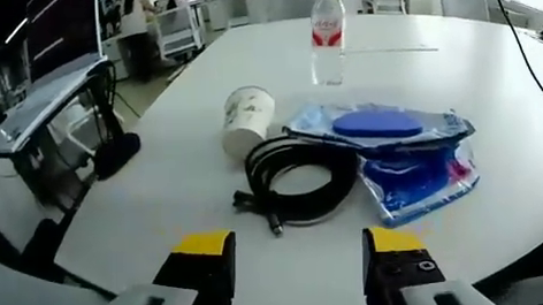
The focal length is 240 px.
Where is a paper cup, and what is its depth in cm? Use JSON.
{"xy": [250, 106], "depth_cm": 29.0}
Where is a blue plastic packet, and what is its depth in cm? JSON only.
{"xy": [413, 184], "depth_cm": 22.3}
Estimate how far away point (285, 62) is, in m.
0.580
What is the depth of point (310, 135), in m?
0.268
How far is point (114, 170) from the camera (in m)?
0.290
